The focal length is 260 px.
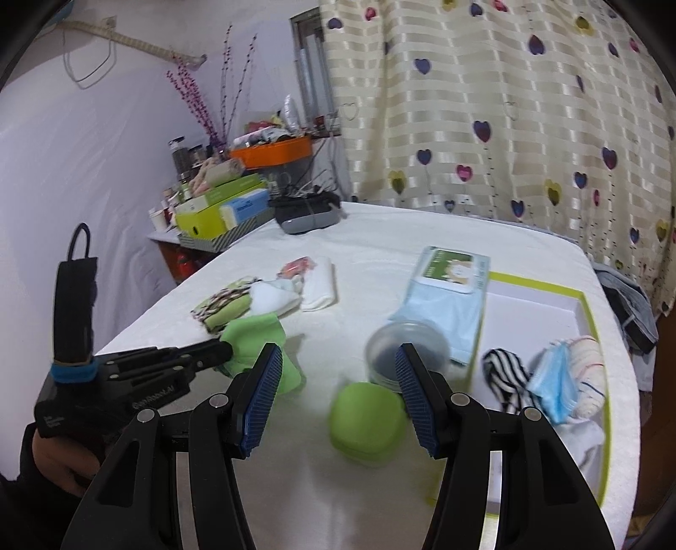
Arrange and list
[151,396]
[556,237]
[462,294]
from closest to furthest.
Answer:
[151,396]
[462,294]
[556,237]

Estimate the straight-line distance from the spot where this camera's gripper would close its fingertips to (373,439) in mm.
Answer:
66

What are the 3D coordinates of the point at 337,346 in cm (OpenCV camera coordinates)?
(0.2, 7.1, 28.8)

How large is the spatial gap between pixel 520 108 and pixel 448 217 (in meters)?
0.379

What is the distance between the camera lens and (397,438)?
0.484 ft

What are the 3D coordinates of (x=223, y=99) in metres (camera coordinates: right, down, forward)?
(-0.481, -0.784, 0.825)

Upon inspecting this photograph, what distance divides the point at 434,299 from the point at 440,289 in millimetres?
12

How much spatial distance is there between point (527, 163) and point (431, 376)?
27.93 inches

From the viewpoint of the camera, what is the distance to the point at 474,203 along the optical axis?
2.174ft

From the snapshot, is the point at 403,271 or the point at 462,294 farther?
the point at 403,271

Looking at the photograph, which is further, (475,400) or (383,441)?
(383,441)

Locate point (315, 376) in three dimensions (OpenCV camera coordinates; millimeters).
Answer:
(-21, 96, 257)

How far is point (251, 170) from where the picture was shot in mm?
826

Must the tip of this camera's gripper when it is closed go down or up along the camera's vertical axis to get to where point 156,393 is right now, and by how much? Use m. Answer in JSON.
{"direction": "down", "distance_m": 0.029}

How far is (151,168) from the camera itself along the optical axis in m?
0.874

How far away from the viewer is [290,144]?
0.777 meters

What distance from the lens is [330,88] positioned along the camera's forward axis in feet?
2.679

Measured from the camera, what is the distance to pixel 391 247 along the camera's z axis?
455 mm

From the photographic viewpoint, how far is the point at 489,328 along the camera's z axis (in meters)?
0.263

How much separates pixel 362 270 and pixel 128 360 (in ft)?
1.113

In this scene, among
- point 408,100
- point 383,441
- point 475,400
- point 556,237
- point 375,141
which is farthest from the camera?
point 375,141

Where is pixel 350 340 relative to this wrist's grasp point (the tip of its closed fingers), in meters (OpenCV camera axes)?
(0.015, 0.028, 0.164)

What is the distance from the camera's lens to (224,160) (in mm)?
931

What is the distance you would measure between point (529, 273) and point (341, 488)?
391 millimetres

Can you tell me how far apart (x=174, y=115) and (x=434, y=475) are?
142.9 centimetres

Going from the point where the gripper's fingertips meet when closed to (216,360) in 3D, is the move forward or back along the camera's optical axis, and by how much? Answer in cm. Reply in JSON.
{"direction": "forward", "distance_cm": 6.3}

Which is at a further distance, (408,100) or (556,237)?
(408,100)
